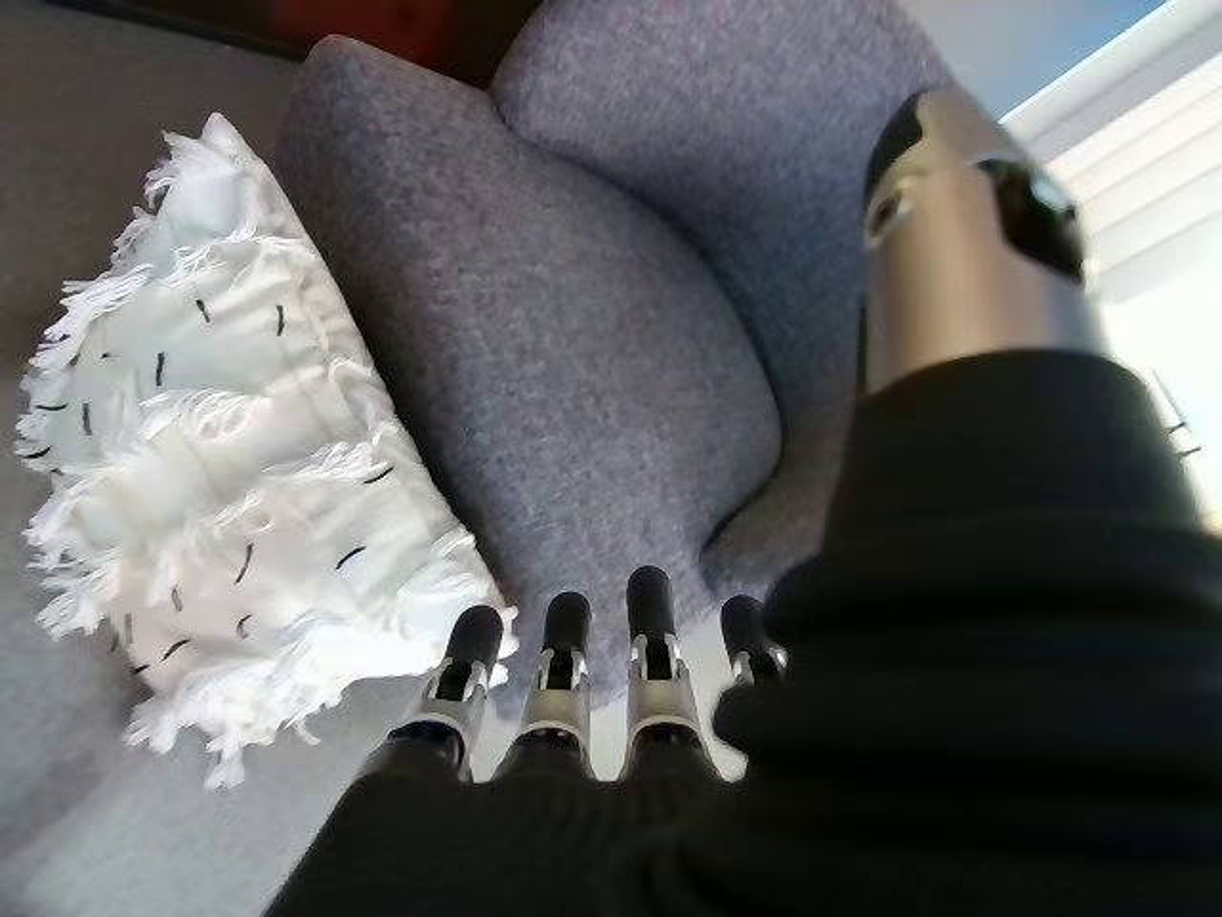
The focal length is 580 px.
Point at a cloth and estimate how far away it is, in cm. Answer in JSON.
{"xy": [243, 514], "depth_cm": 38.6}
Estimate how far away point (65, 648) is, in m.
0.52
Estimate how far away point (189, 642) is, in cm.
43.4
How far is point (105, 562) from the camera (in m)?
0.43
